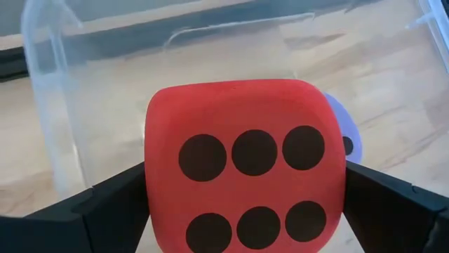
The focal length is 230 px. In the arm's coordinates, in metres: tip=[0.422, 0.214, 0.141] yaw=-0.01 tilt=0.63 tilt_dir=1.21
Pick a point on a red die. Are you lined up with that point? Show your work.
Red die: pixel (245, 164)
Where the gripper would land if lowered straight down: (246, 168)
Gap right in the picture ≈ -0.011 m
Gap up in the picture ≈ -0.001 m
Picture right, in the arm's axes = (cos(yaw), sin(yaw)) = (cos(-0.01), sin(-0.01)) = (1.000, -0.010)
Picture up, in the arm's axes = (-sin(yaw), cos(yaw)) = (0.010, 1.000)
Move = gap right · picture right + gap up · picture up = -0.011 · (1.000, -0.010) + (-0.001) · (0.010, 1.000) = (-0.011, -0.001) m
Target = tip + move = (0.422, 0.214) + (-0.011, -0.001) = (0.411, 0.213) m
Distance to move = √((-0.011)² + (-0.001)²) = 0.011 m
Lined up (within 0.02 m)? 0.011 < 0.02, so yes
